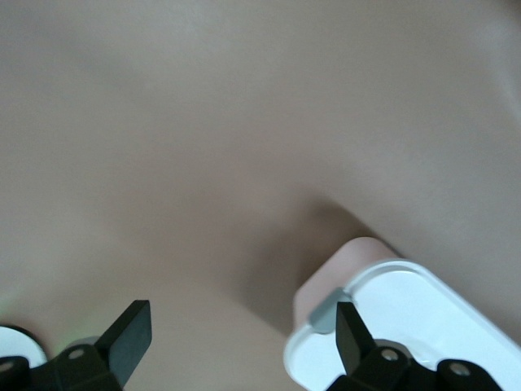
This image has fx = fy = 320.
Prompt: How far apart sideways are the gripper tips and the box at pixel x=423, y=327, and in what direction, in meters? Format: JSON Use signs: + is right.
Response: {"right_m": 0.22}

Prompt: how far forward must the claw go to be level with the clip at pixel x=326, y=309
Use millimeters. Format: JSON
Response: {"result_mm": 231}

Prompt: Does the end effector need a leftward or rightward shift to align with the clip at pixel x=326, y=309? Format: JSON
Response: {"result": "right"}

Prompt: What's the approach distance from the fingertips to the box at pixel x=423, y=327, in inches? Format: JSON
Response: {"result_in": 9}

